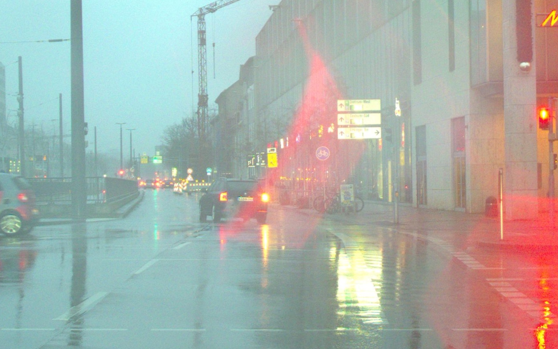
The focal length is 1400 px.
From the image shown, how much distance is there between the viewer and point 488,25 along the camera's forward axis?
185 feet

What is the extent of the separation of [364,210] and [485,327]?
26.9 feet

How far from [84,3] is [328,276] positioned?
56.5ft

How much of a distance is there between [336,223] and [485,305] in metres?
8.28

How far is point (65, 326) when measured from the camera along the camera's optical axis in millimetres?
13155

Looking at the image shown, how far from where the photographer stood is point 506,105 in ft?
168

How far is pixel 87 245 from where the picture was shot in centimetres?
3325

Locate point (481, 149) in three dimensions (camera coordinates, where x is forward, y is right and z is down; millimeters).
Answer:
(51372, 7393, -897)

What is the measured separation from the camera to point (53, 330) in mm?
12794

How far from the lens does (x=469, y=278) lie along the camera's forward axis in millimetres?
56518

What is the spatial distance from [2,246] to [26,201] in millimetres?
6854

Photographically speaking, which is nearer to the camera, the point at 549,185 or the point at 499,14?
the point at 549,185

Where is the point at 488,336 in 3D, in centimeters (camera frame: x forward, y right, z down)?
(5615, 841, 645)

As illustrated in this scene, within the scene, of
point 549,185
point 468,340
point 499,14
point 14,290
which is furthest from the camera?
point 468,340

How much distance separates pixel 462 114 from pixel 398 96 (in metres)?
3.32

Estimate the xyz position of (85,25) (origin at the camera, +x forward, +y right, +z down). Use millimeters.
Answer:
(45624, -6349, -4846)

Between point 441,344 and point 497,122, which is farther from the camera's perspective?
point 441,344

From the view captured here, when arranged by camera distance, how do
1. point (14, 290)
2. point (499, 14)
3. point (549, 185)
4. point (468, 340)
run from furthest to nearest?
1. point (468, 340)
2. point (499, 14)
3. point (549, 185)
4. point (14, 290)

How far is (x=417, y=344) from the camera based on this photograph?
56488 mm

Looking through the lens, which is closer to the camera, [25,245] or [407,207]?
[25,245]

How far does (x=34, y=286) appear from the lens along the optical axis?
108 ft

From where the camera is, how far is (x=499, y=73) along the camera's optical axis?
4862 centimetres

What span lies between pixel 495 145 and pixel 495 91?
1941mm
